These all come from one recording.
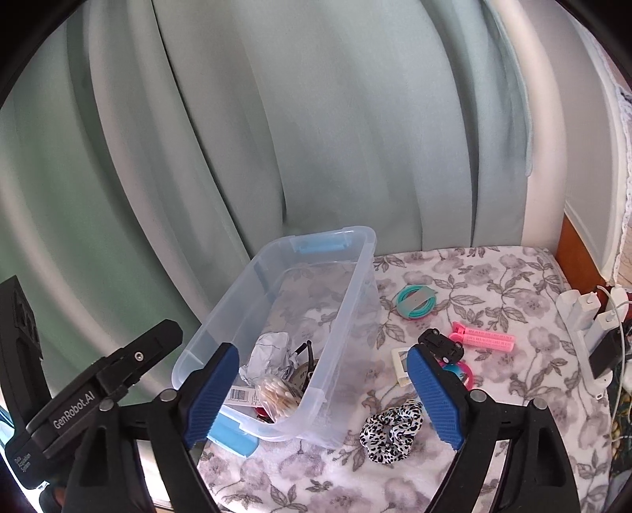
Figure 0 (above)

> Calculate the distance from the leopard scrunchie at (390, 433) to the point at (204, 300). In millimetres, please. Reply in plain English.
Straight-line distance, the leopard scrunchie at (390, 433) to the point at (204, 300): 371 millimetres.
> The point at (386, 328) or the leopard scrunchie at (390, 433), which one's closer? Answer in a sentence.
Out of the leopard scrunchie at (390, 433) and the point at (386, 328), closest to the camera is the leopard scrunchie at (390, 433).
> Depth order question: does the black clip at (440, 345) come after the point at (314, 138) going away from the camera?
no
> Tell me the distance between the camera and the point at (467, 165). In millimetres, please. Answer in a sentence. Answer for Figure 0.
The z-distance from the camera to the point at (467, 165) is 314 millimetres.
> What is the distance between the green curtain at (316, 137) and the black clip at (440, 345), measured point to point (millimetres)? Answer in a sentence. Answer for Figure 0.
A string stretched from the green curtain at (316, 137) to the black clip at (440, 345) would measure 375 millimetres.
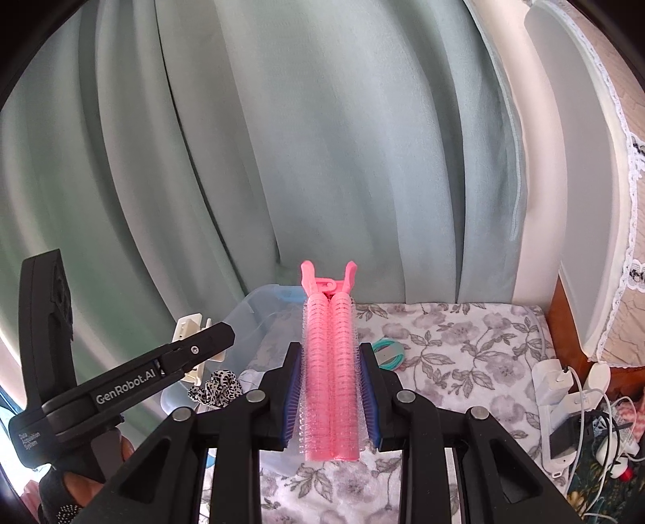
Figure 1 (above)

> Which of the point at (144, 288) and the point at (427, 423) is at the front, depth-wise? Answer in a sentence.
Checking the point at (144, 288) against the point at (427, 423), the one with less depth is the point at (427, 423).
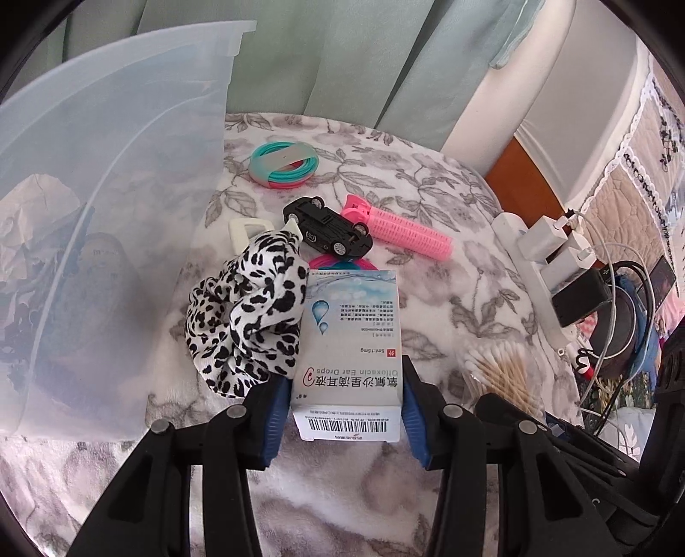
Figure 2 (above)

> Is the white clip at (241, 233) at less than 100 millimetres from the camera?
no
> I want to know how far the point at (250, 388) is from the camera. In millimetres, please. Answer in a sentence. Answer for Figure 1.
The scene depth at the point at (250, 388) is 358 millimetres.
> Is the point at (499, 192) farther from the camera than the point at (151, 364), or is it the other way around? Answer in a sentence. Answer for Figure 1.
Comparing the point at (151, 364) and the point at (499, 192), the more distant object is the point at (499, 192).
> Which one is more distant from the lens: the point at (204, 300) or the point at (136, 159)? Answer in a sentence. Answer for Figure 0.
Between the point at (204, 300) and the point at (136, 159), the one lying at greater depth is the point at (204, 300).
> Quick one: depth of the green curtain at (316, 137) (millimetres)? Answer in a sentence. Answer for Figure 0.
The image puts the green curtain at (316, 137) at a depth of 352 millimetres.
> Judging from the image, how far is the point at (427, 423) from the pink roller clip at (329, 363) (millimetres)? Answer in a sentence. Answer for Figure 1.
The estimated distance from the pink roller clip at (329, 363) to the point at (427, 423) is 57 millimetres.
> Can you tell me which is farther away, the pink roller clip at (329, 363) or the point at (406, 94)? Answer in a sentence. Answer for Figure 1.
Between the pink roller clip at (329, 363) and the point at (406, 94), the one lying at greater depth is the point at (406, 94).
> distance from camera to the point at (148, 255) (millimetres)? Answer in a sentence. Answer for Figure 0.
The point at (148, 255) has a depth from the camera of 362 millimetres.
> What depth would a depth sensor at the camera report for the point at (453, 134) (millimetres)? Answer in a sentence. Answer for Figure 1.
Along the camera's viewing axis, the point at (453, 134) is 281 millimetres out.
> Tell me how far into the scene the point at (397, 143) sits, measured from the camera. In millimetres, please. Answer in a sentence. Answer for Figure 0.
From where the picture was taken, the point at (397, 143) is about 347 millimetres away.
